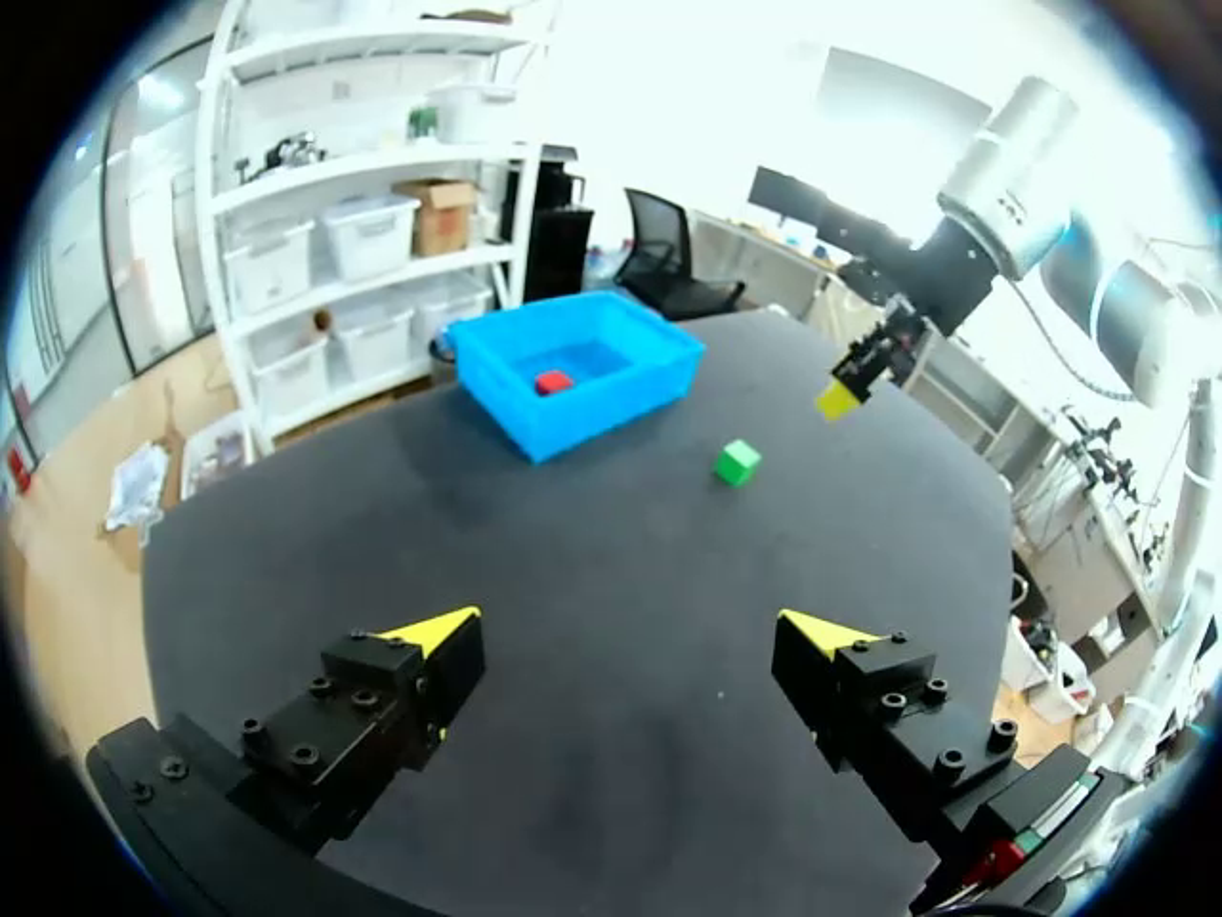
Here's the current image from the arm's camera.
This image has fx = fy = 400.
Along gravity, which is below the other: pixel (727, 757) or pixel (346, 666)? Pixel (727, 757)
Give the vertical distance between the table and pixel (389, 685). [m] 0.178 m
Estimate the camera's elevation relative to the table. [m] 0.259 m
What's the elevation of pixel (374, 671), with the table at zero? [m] 0.179 m
